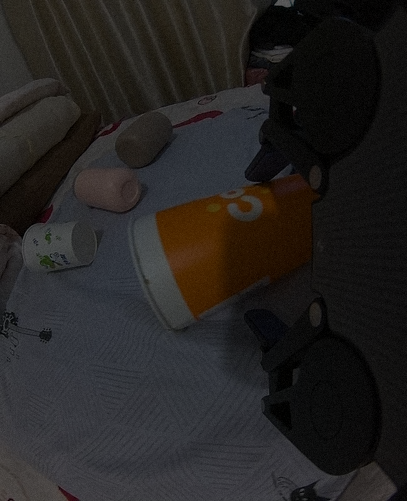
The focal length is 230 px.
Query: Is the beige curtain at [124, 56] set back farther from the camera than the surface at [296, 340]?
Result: Yes.
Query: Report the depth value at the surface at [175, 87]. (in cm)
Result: About 88 centimeters.
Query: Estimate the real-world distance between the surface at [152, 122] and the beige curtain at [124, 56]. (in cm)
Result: ~87 centimeters
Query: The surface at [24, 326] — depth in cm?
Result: About 22 centimeters from the camera.
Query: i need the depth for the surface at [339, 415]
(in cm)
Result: The depth is 4 centimeters.
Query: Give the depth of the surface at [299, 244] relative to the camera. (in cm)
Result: That's 13 centimeters.
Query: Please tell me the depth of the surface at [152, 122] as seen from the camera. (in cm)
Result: About 37 centimeters.
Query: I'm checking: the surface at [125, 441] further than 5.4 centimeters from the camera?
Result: Yes.
